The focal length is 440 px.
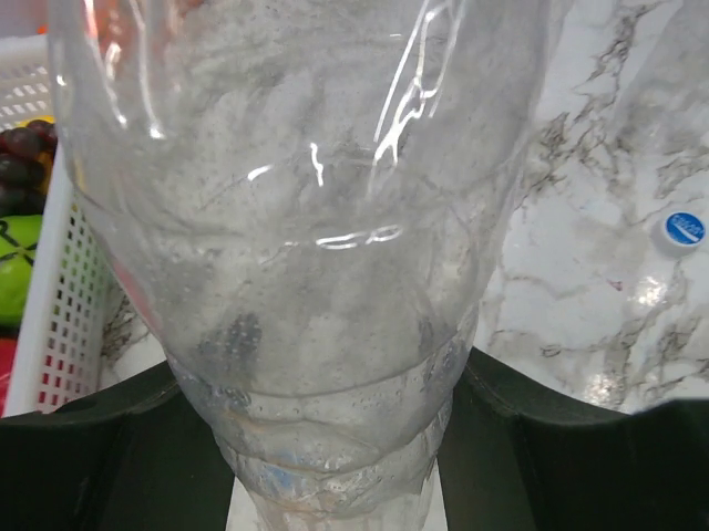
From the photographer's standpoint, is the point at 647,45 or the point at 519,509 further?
the point at 647,45

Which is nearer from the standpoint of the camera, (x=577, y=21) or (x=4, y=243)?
(x=4, y=243)

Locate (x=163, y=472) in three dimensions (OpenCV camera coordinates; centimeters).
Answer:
(-3.4, 3.5, 7.5)

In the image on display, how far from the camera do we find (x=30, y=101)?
1.144 ft

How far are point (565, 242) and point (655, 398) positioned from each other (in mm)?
118

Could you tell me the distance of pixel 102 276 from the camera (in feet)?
1.104

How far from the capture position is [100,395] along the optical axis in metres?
0.083

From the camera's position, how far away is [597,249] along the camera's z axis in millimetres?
314

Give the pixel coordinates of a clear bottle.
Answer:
(300, 221)

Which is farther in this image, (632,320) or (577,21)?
(577,21)

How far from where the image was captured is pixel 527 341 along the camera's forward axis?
0.298m

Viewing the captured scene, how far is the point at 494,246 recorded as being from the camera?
1.081 ft

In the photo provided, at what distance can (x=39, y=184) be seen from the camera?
31.0 cm

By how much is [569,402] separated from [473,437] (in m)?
0.019

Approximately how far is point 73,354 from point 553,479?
31.7 cm

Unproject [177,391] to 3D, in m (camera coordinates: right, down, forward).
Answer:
(-0.037, 0.025, 0.088)

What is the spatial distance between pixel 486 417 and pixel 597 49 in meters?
0.423

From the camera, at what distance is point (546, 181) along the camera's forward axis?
33.9cm
